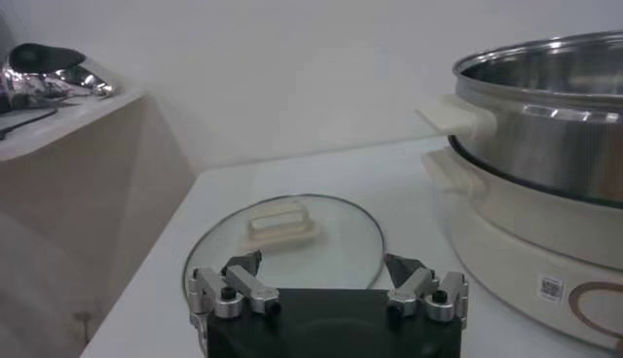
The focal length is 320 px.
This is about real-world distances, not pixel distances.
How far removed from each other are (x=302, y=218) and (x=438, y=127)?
0.22m

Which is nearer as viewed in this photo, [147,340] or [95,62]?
[147,340]

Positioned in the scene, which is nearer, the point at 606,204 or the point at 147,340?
the point at 606,204

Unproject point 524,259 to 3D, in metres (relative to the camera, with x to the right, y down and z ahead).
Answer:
(0.187, 0.070, 0.281)

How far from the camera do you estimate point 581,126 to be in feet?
0.67

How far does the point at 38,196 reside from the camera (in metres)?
0.77

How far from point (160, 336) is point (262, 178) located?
357mm

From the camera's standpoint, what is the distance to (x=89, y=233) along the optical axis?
2.698 feet

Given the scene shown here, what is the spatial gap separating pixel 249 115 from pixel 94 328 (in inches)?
34.19

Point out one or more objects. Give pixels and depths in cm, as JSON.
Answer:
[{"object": "steamer", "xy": [545, 184], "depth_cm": 23.7}, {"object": "cover", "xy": [284, 243], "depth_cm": 46.4}]

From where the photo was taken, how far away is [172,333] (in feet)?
1.18

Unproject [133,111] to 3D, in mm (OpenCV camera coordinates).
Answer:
(-385, -148, 683)

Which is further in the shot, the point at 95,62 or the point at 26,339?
the point at 26,339

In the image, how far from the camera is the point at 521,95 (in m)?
0.23

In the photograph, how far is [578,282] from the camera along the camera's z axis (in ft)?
0.83

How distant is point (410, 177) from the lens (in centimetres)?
57.9

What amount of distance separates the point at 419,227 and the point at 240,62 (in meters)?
0.46

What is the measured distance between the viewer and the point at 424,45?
631 millimetres
